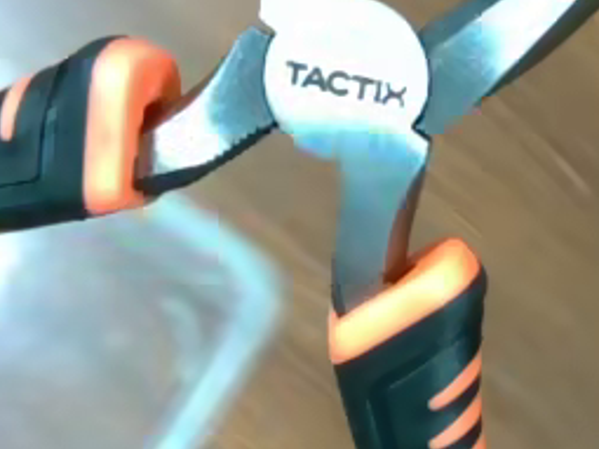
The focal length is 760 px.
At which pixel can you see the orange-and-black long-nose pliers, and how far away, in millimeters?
[346,81], 75 millimeters

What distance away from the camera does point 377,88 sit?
0.075 meters

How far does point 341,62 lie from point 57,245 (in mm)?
306

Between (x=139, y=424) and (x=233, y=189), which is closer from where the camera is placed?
(x=139, y=424)

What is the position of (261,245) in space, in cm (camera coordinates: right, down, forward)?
(-1.6, 1.0, 36.9)

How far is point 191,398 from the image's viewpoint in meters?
0.348

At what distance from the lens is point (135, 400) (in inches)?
13.61

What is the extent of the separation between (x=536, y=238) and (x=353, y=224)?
0.327 m

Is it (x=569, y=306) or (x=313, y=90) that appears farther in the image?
(x=569, y=306)

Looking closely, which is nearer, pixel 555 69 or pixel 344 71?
pixel 344 71

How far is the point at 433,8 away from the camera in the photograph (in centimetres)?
41.1

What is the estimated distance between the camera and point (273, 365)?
1.162ft

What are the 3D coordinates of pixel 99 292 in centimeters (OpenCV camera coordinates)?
(-8.6, 3.1, 35.7)

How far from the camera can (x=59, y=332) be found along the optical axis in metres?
0.351

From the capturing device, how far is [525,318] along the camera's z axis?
1.211ft

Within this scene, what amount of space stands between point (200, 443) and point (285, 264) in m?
0.089

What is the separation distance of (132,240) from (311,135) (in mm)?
299

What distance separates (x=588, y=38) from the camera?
41.5cm
